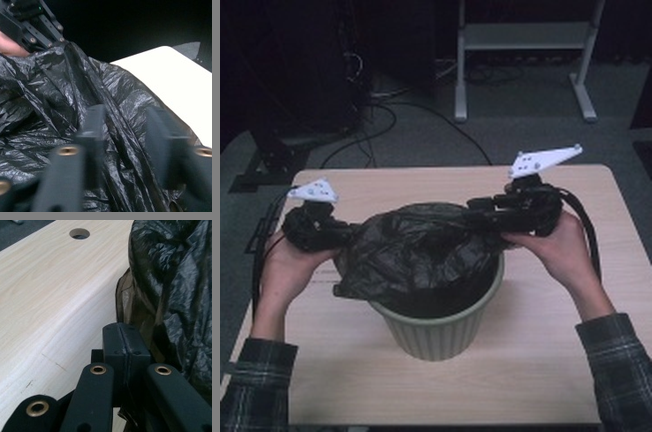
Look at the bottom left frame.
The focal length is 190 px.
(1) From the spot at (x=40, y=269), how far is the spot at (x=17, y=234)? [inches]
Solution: 58.4 inches
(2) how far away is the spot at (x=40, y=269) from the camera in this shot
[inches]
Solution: 15.0 inches
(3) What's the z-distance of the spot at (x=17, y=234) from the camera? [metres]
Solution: 1.567 metres
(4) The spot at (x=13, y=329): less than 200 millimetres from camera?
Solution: nope
